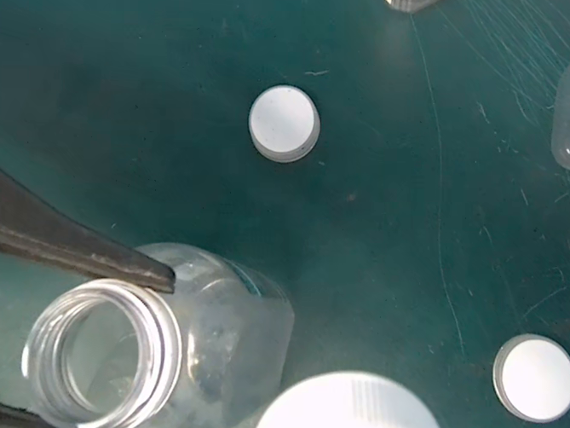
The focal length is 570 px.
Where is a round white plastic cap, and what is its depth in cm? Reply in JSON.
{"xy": [280, 113], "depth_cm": 33.3}
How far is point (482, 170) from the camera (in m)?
0.332
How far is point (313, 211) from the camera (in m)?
0.329
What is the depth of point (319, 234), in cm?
32.6
